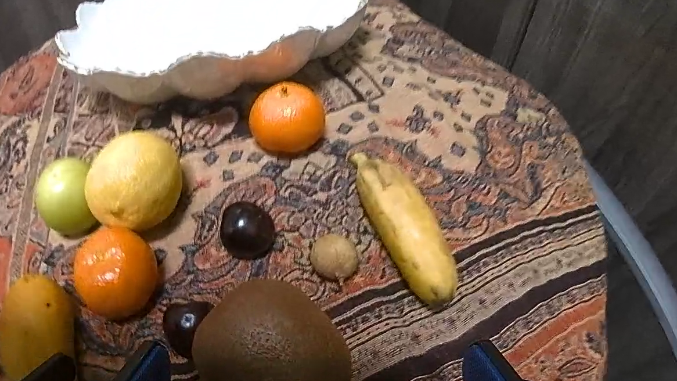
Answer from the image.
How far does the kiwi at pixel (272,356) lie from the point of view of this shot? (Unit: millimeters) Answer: ~117 mm
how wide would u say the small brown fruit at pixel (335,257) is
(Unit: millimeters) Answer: ~23 mm
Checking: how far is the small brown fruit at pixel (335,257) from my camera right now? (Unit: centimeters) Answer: ~16.7 cm
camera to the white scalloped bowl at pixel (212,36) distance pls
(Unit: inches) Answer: ~11.8 in
